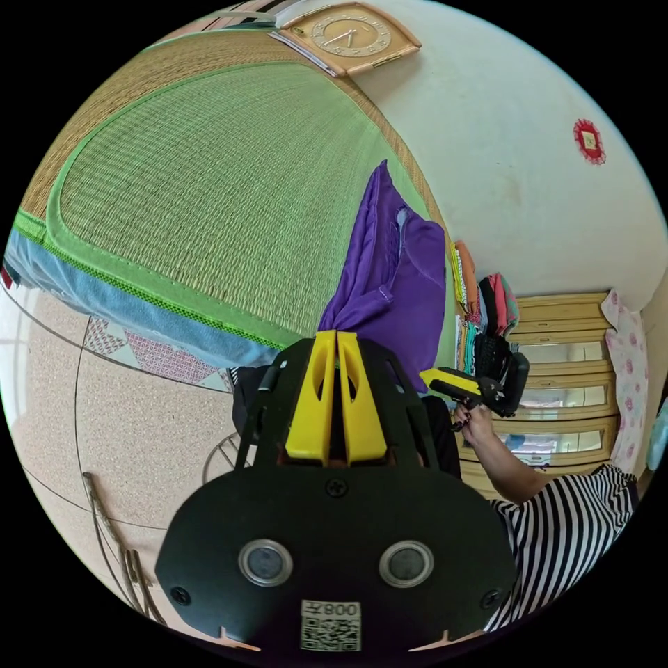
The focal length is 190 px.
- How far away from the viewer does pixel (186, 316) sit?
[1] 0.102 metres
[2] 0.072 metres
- [1] 0.102 metres
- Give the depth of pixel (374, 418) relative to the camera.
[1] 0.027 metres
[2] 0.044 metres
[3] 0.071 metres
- [3] 0.071 metres
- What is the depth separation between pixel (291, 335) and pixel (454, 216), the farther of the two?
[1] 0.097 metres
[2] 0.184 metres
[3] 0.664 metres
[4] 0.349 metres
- [3] 0.664 metres
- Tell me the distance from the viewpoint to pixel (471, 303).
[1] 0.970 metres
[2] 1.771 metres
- [1] 0.970 metres
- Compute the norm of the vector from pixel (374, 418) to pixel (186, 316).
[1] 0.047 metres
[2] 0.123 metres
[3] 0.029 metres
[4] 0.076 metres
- [2] 0.123 metres
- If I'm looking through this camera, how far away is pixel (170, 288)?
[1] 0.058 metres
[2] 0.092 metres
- [2] 0.092 metres
